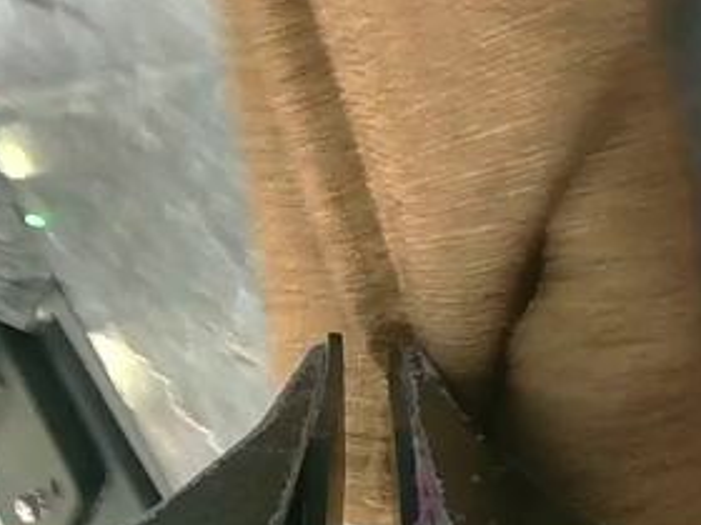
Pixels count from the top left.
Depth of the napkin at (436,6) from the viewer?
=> Approximately 4.6 in.
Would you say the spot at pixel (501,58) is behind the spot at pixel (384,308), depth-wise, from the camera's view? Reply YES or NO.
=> NO.
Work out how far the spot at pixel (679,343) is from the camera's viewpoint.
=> Approximately 4.4 in.
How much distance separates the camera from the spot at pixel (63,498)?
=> Approximately 11.3 in.
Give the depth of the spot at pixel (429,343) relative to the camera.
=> Approximately 5.3 in.
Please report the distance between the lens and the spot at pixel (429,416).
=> Approximately 4.5 in.
